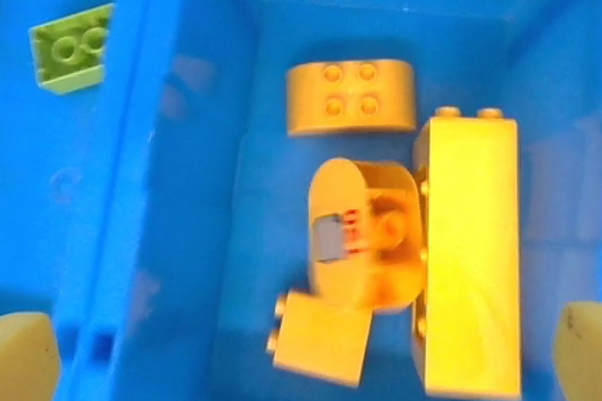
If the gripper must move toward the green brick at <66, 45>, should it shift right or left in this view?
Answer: left
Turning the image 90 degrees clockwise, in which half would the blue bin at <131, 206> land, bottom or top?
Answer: top
